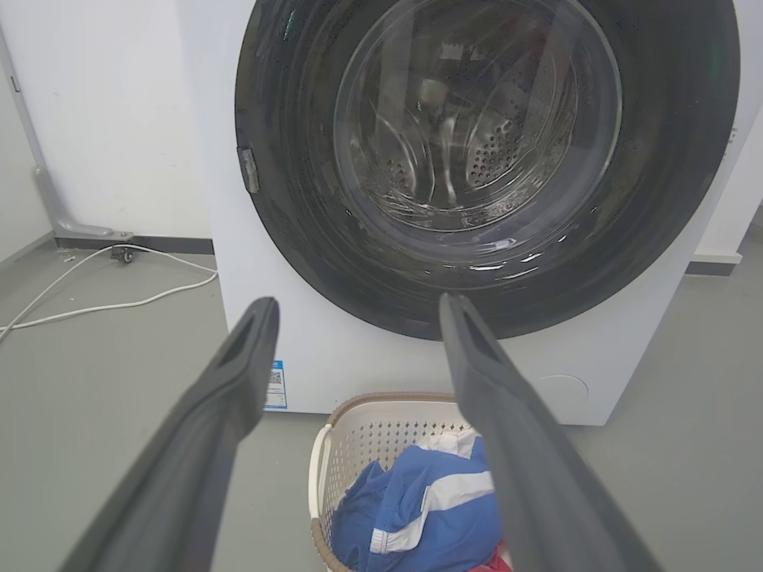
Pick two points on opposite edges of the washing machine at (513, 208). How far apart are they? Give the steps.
Physical size ≈ 59.5 cm
Opposite edges: (209, 208), (712, 208)
Apparent size = 712 - 209 = 503 px
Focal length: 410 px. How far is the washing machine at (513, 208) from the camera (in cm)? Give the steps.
Depth = focal length · physical size / apparent size = 410 · 59.5 / 503 = 48.5 cm
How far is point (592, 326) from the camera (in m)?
0.564
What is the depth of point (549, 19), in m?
0.389
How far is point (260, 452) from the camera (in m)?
0.645
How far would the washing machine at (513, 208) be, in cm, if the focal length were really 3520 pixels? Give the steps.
Depth = focal length · physical size / apparent size = 3520 · 59.5 / 503 = 416.4 cm
